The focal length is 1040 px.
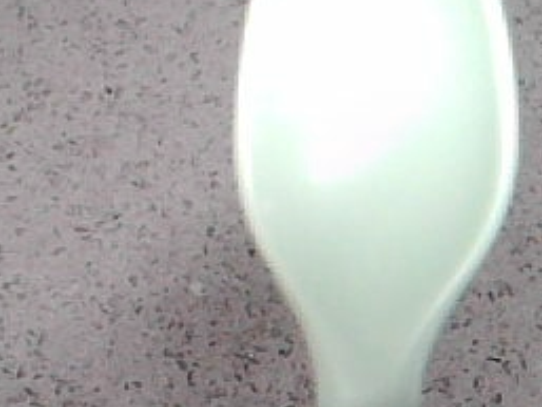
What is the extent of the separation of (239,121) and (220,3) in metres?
0.196

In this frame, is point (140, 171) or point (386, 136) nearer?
point (386, 136)

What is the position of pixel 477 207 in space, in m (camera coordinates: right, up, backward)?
(0.023, 0.000, -0.115)

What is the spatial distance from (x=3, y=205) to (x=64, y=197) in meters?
0.016

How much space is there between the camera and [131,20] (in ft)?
1.025

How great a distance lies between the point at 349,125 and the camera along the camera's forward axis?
120mm

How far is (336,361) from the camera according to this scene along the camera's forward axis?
11.6 cm

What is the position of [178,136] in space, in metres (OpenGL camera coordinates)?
(-0.026, 0.019, -0.298)

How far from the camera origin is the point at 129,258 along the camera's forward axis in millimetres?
286

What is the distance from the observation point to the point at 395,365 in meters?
0.114

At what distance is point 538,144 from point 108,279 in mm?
125

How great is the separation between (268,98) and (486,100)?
2.5 centimetres

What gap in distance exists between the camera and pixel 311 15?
0.120m

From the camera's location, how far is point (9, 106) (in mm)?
304

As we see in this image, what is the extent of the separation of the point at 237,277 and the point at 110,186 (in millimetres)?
44

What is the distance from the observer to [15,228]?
29.1 cm

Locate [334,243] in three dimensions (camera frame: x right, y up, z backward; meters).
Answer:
(0.007, -0.005, -0.119)

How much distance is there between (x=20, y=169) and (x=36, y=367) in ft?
0.185

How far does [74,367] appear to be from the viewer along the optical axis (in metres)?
0.276
